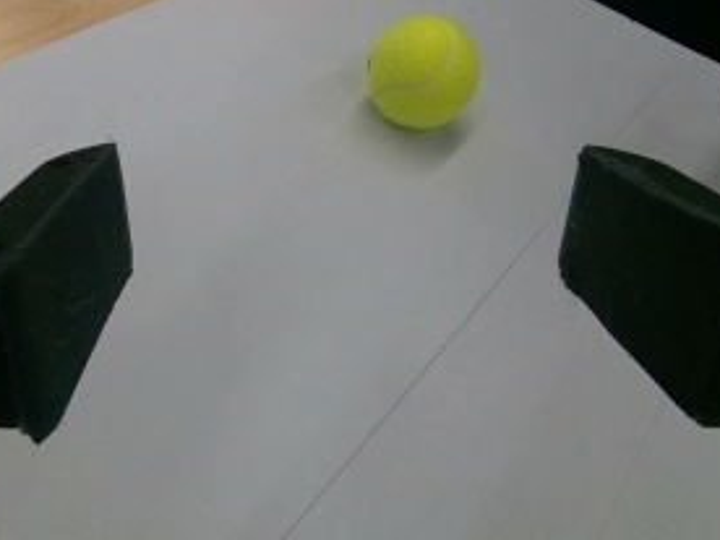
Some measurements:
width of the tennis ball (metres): 0.06
